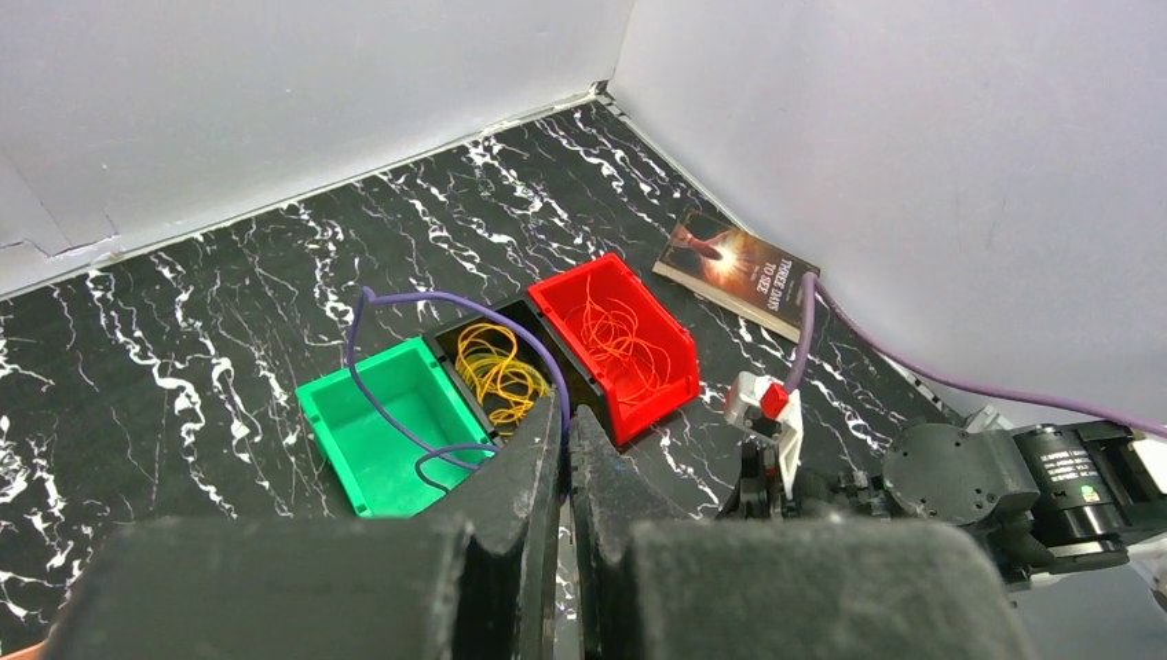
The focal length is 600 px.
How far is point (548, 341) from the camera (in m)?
0.605
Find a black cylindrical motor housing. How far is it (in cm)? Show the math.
Position in the image: (1075, 509)
Edge pixels: (1061, 430), (1083, 542)
Size in the image = √((1083 − 1061)² + (542 − 430)²) = 114 px
Physical size ≈ 6.5 cm
Depth = focal length × physical size ÷ size in the image = 600 × 6.5 ÷ 114 = 34.2 cm
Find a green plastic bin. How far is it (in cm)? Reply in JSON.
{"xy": [370, 454], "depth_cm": 56.8}
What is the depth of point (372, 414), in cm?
59.0
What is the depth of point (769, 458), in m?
0.405
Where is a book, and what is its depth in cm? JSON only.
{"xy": [714, 260], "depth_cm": 79.8}
